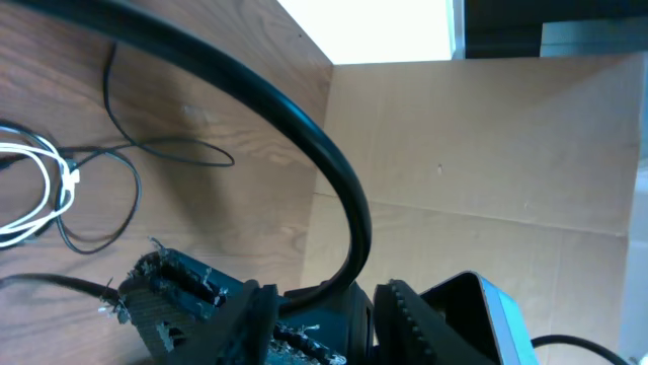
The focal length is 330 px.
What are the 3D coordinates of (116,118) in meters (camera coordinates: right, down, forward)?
(-0.281, -0.087, 0.437)

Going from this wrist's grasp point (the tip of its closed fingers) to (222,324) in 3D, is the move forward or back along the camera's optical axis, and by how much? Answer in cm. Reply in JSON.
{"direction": "back", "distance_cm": 2.7}

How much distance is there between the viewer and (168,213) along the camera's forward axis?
0.534 m

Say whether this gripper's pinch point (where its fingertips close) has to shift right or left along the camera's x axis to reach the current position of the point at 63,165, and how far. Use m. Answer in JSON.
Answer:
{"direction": "left", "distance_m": 0.300}

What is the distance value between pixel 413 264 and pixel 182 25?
0.759 m

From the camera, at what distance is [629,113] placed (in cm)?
72.7

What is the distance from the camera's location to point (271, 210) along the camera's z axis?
32.14 inches

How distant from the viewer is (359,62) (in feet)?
3.261

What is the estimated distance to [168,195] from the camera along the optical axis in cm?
53.0

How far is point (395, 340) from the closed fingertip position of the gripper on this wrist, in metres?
0.023

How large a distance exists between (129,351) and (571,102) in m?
1.027

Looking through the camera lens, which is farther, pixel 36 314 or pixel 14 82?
pixel 36 314

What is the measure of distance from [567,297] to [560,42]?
23.93 inches

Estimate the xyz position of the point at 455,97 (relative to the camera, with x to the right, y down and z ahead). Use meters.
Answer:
(0.346, -0.228, 0.879)

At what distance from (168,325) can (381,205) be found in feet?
2.828

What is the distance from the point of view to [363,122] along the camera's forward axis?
3.203 feet

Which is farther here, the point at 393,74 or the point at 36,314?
the point at 393,74

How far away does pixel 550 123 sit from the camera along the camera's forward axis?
30.98 inches

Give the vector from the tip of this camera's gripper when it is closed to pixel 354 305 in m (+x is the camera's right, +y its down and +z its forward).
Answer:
(0.014, 0.022, 0.053)

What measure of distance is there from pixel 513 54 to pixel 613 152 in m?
0.324

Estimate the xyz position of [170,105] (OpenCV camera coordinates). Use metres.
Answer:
(-0.243, -0.120, 0.510)

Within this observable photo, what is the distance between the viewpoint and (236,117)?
65.4 cm

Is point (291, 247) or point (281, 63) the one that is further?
point (291, 247)

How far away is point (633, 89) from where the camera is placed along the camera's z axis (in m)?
0.727

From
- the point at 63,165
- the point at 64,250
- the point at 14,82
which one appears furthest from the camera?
the point at 64,250

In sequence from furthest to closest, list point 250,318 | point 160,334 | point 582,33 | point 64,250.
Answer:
point 582,33, point 64,250, point 160,334, point 250,318

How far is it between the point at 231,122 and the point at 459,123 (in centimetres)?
58.6
